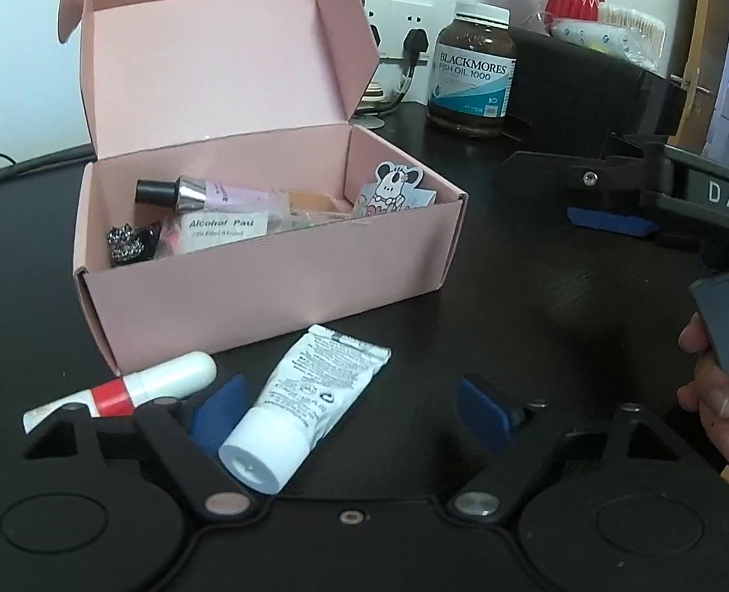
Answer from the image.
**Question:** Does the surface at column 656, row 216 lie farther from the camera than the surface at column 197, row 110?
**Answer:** nope

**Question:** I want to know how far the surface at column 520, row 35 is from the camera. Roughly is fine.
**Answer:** 46 cm

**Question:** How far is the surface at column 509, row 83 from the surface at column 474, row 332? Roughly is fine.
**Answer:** 37 cm

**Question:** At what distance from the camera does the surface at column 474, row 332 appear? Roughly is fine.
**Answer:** 21 cm

